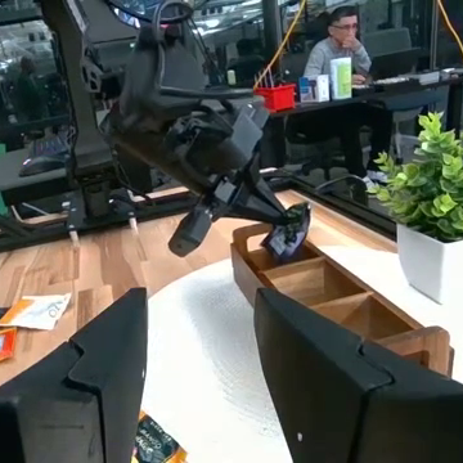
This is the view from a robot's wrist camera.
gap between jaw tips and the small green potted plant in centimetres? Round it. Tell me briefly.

About 34 cm from the small green potted plant.

